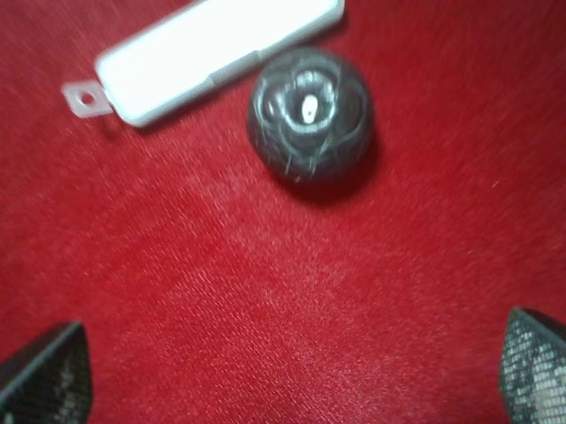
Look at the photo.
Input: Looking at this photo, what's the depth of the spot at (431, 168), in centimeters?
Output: Roughly 27 cm
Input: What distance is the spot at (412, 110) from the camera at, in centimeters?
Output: Roughly 27 cm
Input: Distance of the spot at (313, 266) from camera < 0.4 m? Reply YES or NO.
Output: YES
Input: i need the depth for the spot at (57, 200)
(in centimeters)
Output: Roughly 28 cm
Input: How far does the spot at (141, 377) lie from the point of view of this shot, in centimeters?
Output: Roughly 28 cm
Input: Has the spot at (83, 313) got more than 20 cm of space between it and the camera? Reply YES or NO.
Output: YES
